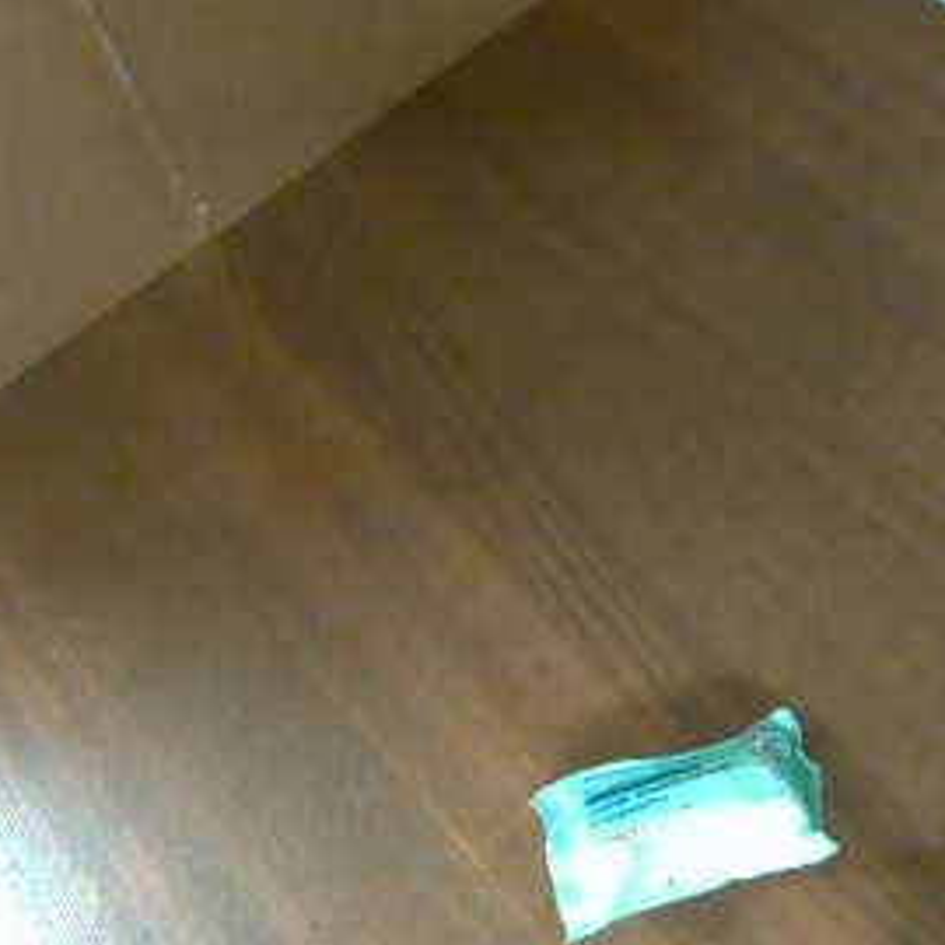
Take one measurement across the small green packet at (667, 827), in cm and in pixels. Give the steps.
True size ~ 11.5 cm
Edges: (551, 865), (821, 777)
Size in the image = sqrt((821 - 551)**2 + (865 - 777)**2) = 284 px
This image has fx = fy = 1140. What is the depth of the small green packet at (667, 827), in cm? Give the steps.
Distance = focal length * true size / size in the image = 1140 * 11.5 / 284 = 46.2 cm
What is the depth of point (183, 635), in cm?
55.3
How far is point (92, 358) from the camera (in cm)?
62.5
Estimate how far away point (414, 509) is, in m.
0.567
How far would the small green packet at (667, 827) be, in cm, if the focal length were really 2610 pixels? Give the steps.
Distance = focal length * true size / size in the image = 2610 * 11.5 / 284 = 105.7 cm
